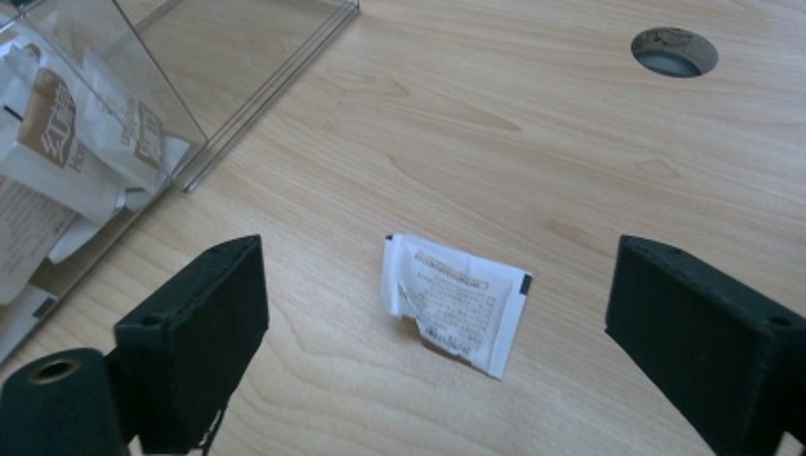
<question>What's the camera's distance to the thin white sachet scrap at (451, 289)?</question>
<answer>181 millimeters</answer>
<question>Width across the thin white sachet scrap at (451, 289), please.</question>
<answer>59 millimeters</answer>
